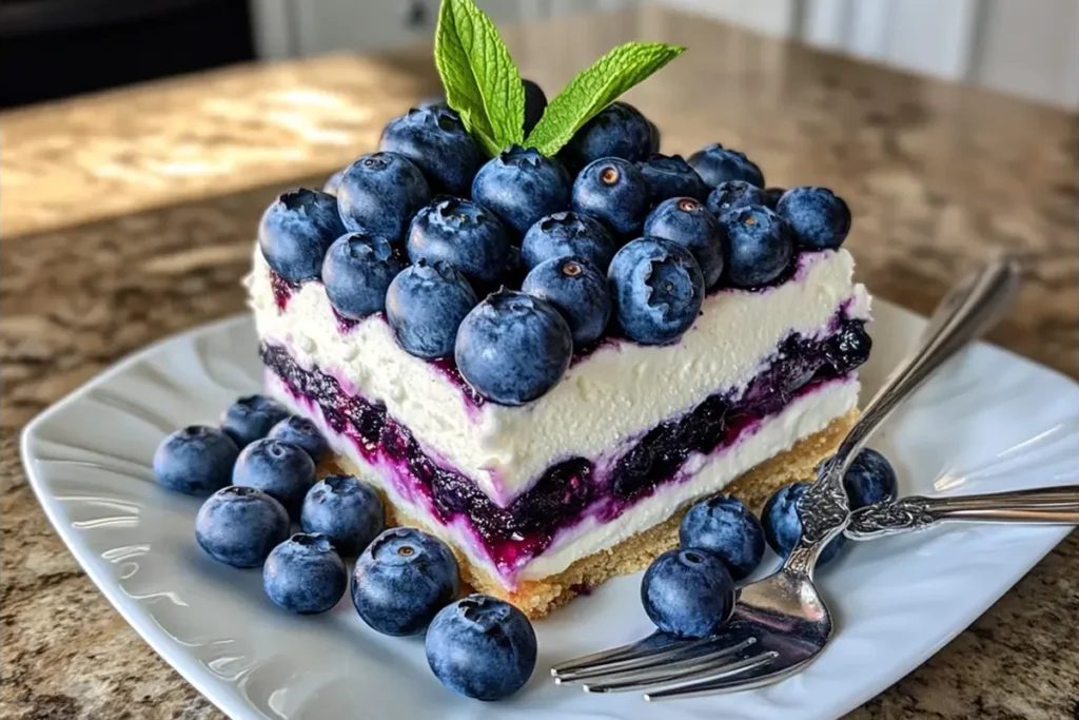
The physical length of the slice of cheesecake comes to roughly 9.6 cm.
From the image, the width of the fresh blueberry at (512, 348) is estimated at 1.7 cm.
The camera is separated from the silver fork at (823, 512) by 29.4 cm.
